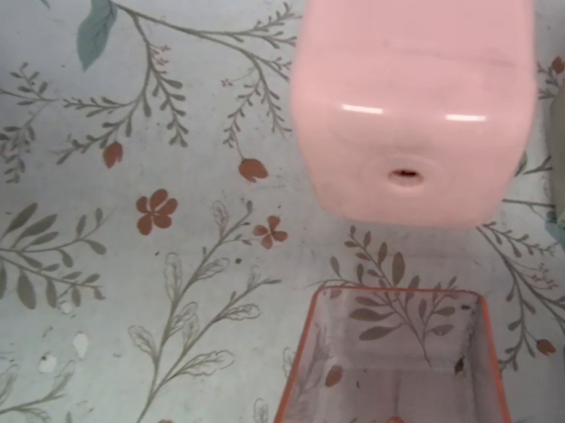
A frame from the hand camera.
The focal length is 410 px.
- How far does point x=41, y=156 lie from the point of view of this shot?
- 202 millimeters
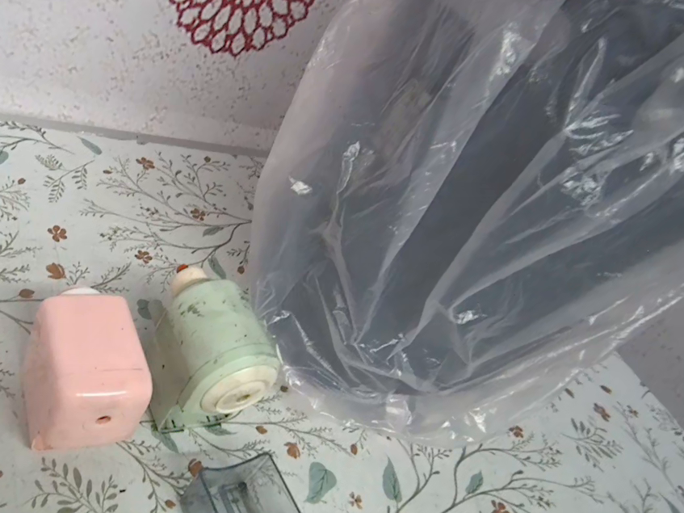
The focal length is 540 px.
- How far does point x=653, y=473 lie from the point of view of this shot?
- 586 millimeters
